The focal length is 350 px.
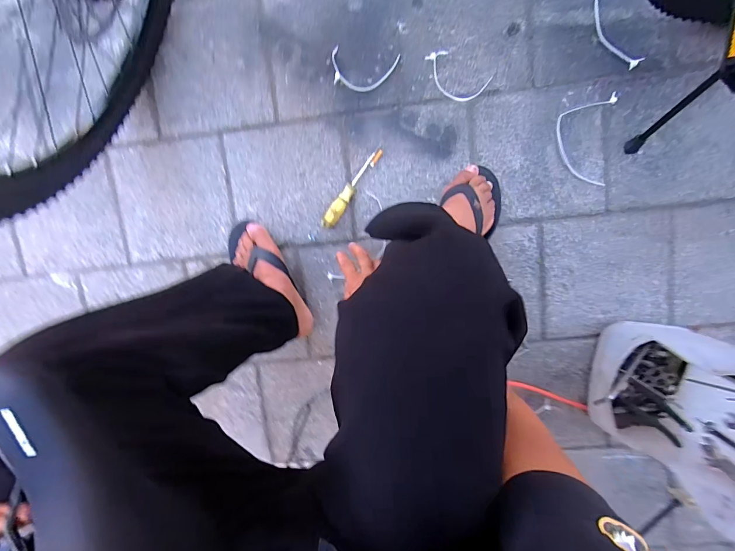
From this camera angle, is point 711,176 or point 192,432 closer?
point 192,432

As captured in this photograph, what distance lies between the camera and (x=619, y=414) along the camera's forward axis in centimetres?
70.3

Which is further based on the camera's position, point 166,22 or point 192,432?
point 166,22

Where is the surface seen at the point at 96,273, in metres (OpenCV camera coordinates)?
(-0.606, -0.005, 0.790)

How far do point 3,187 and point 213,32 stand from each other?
0.466 metres

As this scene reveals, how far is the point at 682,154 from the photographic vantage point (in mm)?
654

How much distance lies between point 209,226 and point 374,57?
1.568 ft

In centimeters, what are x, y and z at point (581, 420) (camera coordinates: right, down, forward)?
(46.8, 31.8, 77.4)

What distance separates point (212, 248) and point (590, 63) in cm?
82.2

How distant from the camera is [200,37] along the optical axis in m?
0.697

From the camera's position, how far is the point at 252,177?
0.738m

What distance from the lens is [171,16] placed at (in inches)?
27.12

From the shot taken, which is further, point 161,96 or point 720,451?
point 161,96

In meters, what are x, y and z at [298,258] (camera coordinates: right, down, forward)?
(-0.148, -0.037, 0.758)

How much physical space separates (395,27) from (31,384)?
2.451 ft

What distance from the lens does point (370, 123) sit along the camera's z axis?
0.702 m

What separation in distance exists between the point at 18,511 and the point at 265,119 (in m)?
0.667

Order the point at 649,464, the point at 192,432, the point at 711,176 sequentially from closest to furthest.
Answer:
the point at 192,432
the point at 711,176
the point at 649,464

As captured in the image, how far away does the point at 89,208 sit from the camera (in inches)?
30.16

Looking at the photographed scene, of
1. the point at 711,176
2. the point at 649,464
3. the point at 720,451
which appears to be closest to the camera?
the point at 720,451

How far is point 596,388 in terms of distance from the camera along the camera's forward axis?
27.94 inches

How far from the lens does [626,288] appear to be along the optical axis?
712mm

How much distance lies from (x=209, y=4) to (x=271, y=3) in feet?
0.415
